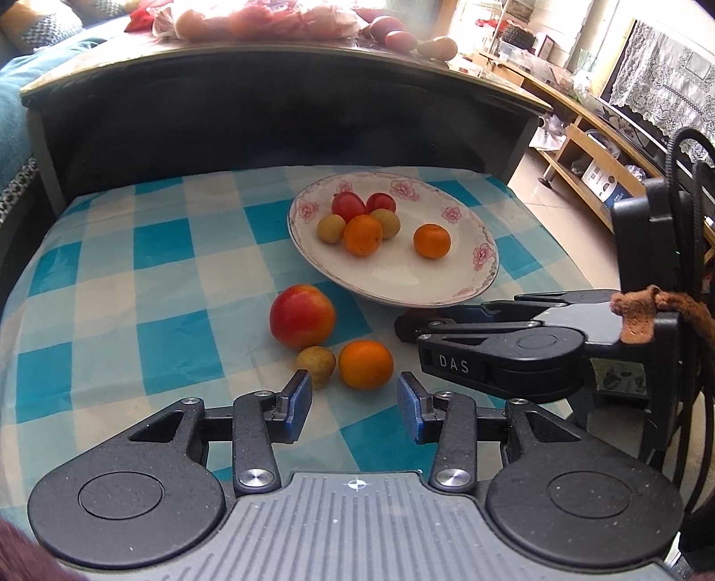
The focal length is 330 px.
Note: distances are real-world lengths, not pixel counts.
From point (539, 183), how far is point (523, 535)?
1462mm

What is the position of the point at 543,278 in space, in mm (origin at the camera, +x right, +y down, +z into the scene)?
(199, -26, 324)

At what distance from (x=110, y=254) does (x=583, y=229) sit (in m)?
1.364

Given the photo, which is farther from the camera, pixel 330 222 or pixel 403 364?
pixel 330 222

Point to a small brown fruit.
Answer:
(316, 365)

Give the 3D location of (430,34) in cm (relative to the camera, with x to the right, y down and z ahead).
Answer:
(56.3, -213.4, 198.8)

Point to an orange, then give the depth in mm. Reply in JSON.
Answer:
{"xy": [366, 363], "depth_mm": 199}

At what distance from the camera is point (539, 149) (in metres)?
1.139

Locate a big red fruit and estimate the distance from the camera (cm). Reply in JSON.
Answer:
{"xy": [301, 316], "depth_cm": 20.2}

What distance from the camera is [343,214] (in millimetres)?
284

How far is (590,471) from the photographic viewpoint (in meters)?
0.054

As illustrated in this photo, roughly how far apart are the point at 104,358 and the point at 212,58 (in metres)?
0.255

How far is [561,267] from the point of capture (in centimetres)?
34.0

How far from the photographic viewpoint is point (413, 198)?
1.092ft

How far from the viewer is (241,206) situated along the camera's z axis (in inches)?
11.91

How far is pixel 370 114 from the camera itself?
327 millimetres

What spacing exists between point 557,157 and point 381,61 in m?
1.172

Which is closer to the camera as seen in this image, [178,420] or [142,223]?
[178,420]

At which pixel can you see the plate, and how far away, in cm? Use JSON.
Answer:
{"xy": [402, 285], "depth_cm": 27.2}

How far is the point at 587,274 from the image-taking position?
34.25 inches

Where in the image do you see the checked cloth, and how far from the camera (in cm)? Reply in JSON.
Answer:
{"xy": [135, 277], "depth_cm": 22.3}

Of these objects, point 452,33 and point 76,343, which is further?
point 452,33
